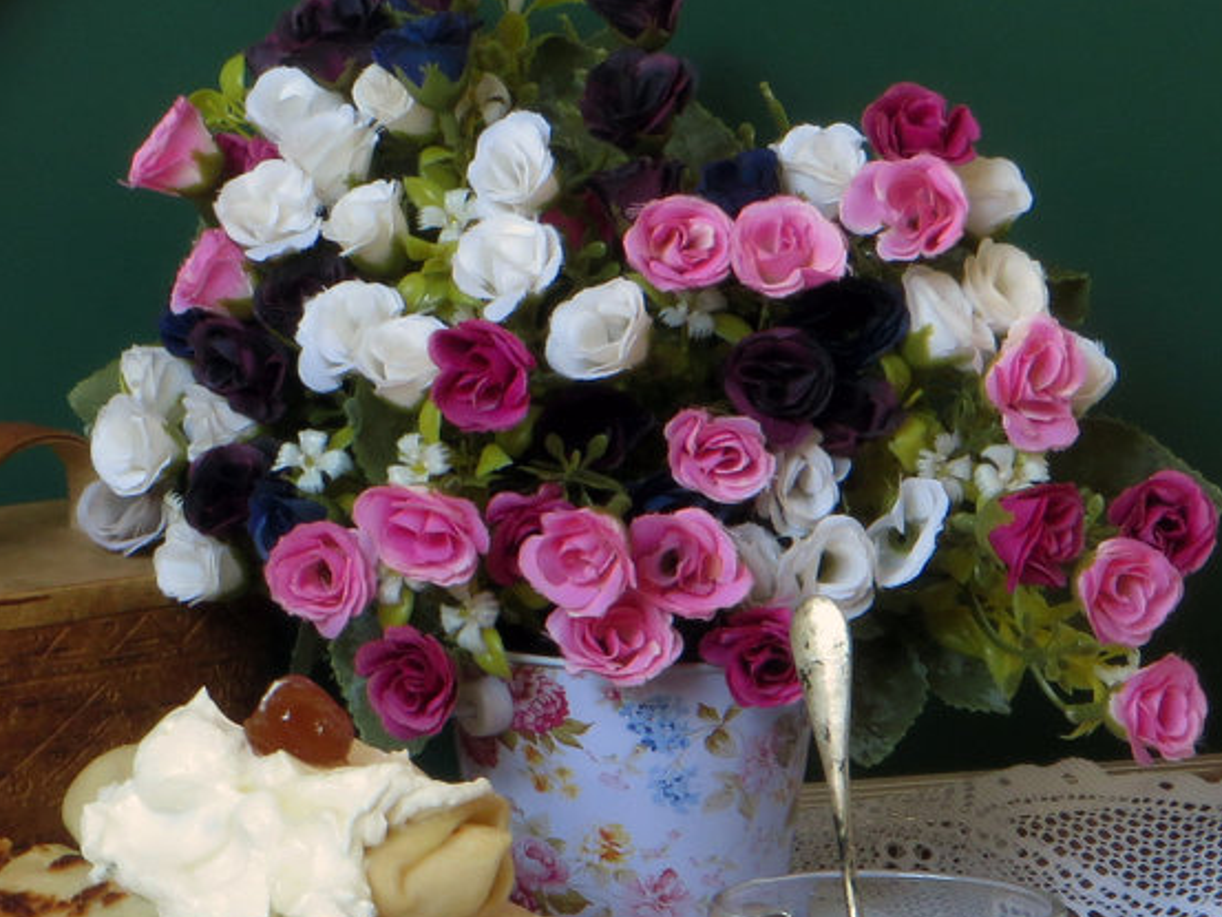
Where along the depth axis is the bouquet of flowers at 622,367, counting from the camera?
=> approx. 104.3 centimeters
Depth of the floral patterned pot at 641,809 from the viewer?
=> approx. 108.2 centimeters
